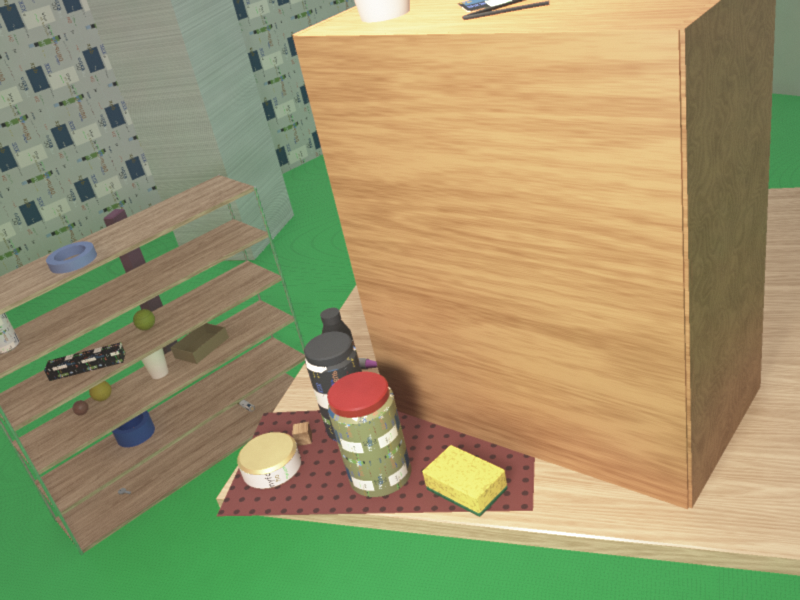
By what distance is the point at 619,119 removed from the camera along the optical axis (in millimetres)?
753

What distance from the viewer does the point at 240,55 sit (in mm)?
3313

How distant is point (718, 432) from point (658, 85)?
1.544 ft

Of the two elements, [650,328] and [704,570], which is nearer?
[650,328]

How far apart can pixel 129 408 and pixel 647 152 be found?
5.663 feet

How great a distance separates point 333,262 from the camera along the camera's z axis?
3267mm

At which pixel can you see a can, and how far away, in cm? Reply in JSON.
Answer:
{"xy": [269, 460], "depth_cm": 112.6}

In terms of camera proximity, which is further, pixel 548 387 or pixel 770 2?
pixel 548 387

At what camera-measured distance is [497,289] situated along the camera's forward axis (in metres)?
0.96

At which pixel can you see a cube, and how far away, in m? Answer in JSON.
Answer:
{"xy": [302, 433], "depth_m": 1.185}

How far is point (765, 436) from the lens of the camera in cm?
103.5

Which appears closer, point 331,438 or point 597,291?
point 597,291

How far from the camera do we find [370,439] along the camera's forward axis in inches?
40.09

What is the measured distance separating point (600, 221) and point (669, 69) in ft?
0.57

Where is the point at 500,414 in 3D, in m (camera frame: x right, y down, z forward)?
(0.132, 0.151, 1.078)

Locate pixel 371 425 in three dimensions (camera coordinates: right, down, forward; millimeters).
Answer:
(-35, 155, 1009)

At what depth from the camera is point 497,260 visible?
93.8 cm

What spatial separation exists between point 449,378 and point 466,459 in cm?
11.3

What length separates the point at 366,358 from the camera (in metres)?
1.32
